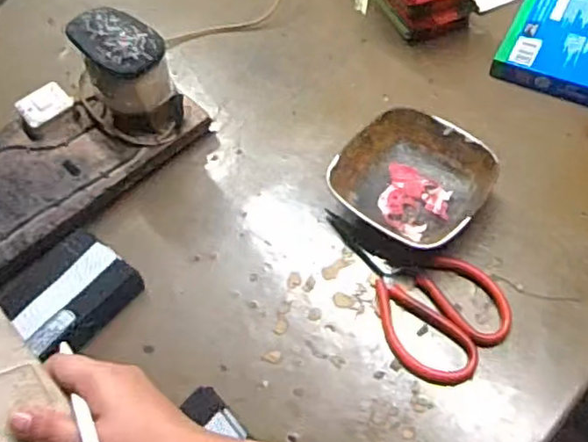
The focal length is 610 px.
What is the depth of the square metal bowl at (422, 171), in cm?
55.3
